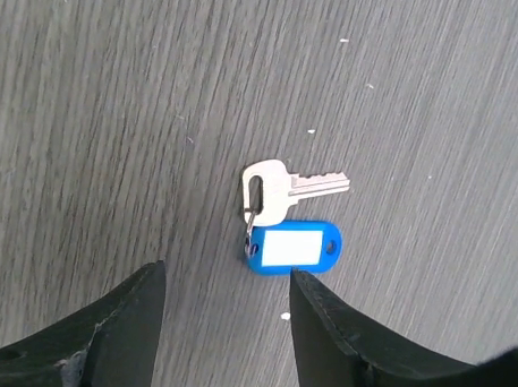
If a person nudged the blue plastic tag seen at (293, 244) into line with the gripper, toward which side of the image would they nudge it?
left
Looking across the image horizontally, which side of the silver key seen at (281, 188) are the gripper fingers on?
left
